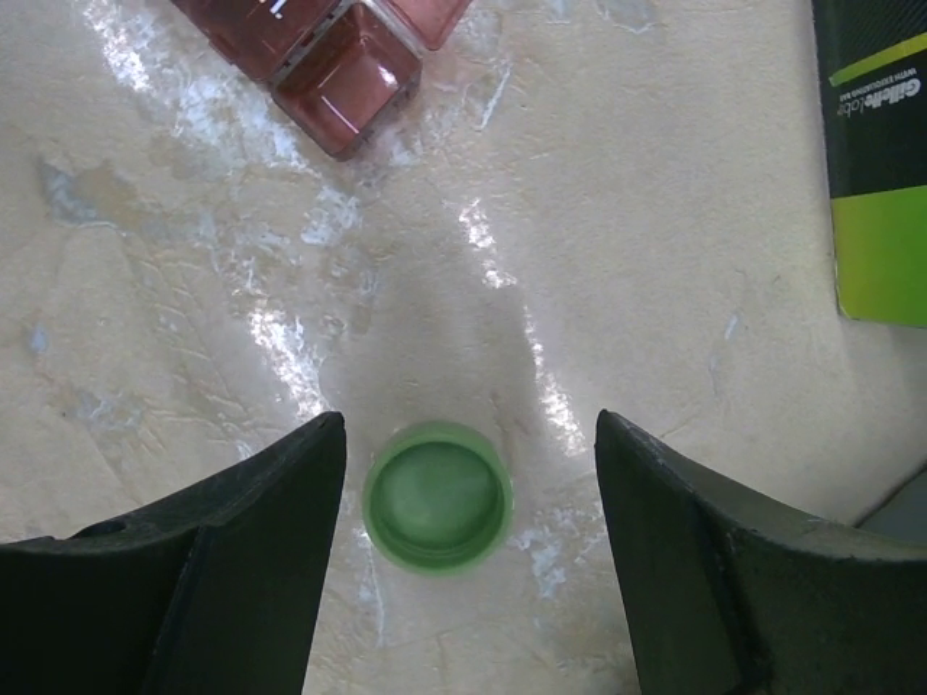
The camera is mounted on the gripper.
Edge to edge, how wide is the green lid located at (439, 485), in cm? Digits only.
5.0
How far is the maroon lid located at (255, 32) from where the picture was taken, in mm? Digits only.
155
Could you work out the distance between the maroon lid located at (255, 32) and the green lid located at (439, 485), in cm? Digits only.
15.0
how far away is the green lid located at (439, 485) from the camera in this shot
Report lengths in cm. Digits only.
20.0
